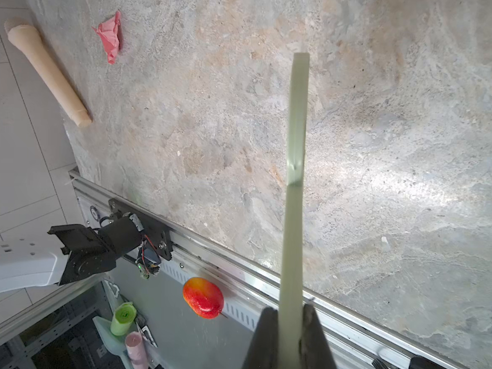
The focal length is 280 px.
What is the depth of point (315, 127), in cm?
27.5
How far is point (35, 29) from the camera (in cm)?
55.6
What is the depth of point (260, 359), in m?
0.071
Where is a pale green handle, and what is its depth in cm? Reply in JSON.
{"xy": [294, 195], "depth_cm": 11.1}
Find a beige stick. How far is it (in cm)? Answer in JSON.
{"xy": [45, 69], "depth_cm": 54.4}
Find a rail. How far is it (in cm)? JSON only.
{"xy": [241, 260], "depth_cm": 41.1}
